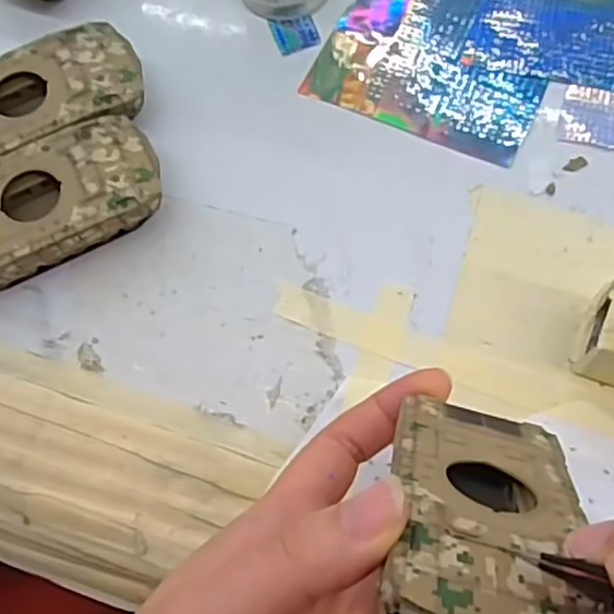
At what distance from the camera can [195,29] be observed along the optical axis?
357 mm

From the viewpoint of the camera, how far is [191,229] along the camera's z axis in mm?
314

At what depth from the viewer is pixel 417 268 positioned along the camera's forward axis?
0.30 m

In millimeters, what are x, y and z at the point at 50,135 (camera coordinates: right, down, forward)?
(-109, -73, 312)

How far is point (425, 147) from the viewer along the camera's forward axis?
0.32m

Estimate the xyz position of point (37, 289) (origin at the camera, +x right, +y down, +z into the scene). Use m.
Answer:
(-0.116, -0.007, 0.311)

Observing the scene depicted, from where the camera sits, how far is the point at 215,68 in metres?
0.35

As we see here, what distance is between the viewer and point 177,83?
1.127 feet

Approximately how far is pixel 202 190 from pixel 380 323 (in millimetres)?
102

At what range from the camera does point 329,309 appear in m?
0.29

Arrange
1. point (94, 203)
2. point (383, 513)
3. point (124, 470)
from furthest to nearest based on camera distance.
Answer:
point (94, 203) → point (124, 470) → point (383, 513)

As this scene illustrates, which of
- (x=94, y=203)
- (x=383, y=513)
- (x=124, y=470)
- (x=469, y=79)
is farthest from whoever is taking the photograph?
(x=469, y=79)

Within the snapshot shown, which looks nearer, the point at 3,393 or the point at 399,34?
the point at 3,393

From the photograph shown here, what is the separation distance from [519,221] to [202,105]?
0.516 feet

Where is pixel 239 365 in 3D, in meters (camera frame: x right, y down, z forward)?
(-0.027, 0.025, 0.289)

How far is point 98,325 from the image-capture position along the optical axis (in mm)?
303

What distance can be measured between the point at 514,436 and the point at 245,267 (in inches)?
5.67

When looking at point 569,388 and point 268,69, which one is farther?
point 268,69

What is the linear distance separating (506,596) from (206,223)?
0.22 m

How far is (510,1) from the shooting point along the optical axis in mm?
346

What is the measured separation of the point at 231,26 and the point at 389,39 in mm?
79

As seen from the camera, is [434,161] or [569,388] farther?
[434,161]

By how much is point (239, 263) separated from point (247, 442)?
0.08 metres
